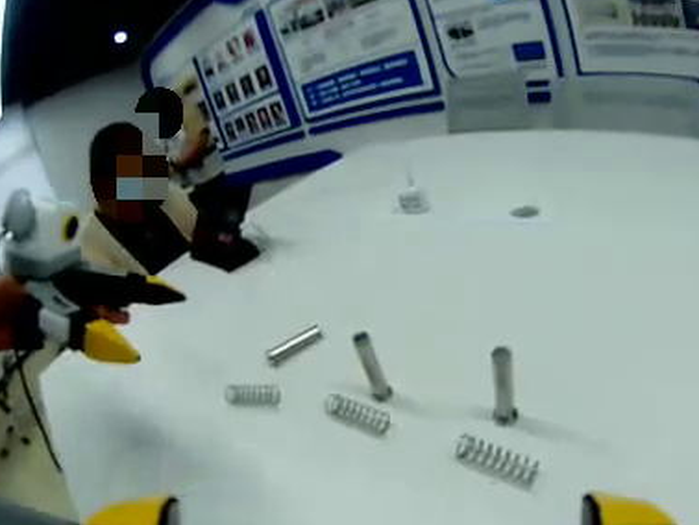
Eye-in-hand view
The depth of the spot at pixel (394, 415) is 25.8 centimetres.
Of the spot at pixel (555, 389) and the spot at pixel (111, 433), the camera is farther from the spot at pixel (111, 433).
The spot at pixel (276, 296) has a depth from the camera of 48.6 centimetres.
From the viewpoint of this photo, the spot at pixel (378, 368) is 26.4 centimetres away.
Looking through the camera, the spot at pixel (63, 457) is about 32.2 centimetres away.
